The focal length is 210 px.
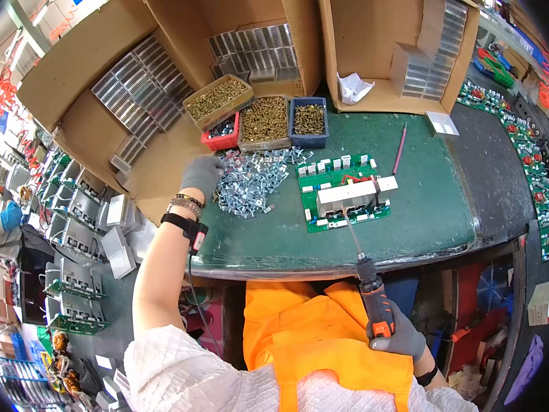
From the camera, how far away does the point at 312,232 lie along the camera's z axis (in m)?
0.434

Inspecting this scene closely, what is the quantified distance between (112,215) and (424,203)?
838 millimetres

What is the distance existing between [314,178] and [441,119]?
0.462 metres

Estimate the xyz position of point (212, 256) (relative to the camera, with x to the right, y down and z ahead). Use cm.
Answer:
(-13.7, 11.4, 44.5)

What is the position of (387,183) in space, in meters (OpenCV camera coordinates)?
(0.210, -0.040, 0.352)

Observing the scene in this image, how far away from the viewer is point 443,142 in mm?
445

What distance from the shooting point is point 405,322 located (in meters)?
0.278

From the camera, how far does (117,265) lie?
45.2 centimetres

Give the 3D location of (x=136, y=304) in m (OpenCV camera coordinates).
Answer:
(-0.209, 0.155, 0.248)

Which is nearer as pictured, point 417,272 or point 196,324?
point 196,324

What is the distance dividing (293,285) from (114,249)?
518mm

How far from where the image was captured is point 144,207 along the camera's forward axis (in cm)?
52.7

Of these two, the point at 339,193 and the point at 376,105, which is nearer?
the point at 339,193

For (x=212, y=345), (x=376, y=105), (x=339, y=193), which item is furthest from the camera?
(x=212, y=345)

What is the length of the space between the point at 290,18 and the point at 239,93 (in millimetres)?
244

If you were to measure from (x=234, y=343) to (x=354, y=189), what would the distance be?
77.0 centimetres

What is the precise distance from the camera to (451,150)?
0.433 metres

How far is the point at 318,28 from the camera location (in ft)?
1.334

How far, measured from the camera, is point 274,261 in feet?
1.381

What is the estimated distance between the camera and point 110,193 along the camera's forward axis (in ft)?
1.835

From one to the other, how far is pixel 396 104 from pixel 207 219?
628 millimetres

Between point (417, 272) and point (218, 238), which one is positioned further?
point (417, 272)

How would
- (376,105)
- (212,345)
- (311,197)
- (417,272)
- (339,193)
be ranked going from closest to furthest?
1. (339,193)
2. (311,197)
3. (376,105)
4. (212,345)
5. (417,272)
